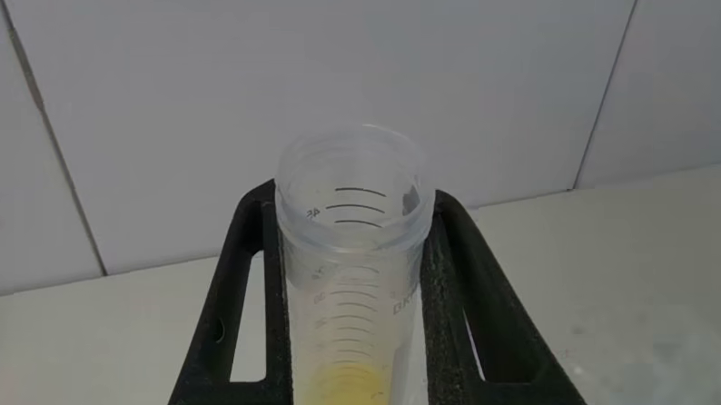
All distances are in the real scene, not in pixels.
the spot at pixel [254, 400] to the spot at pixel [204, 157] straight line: 347mm
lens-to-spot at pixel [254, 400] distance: 76mm
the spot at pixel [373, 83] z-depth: 408mm
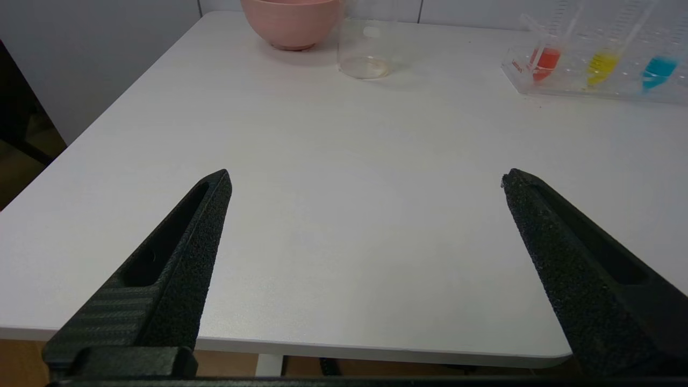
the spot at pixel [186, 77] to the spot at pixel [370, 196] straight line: 300mm
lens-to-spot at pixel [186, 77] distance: 440mm
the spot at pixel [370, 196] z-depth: 303mm
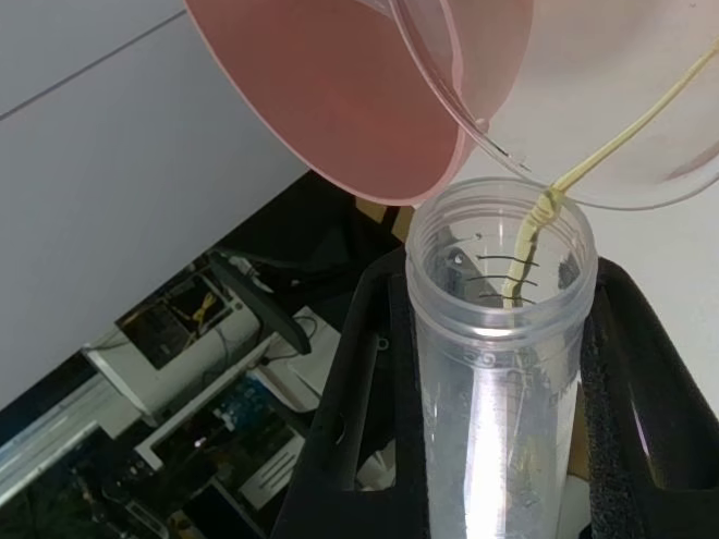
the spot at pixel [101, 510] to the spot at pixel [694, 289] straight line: 2790mm
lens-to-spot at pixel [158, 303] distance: 2562mm
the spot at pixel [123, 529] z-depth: 2696mm
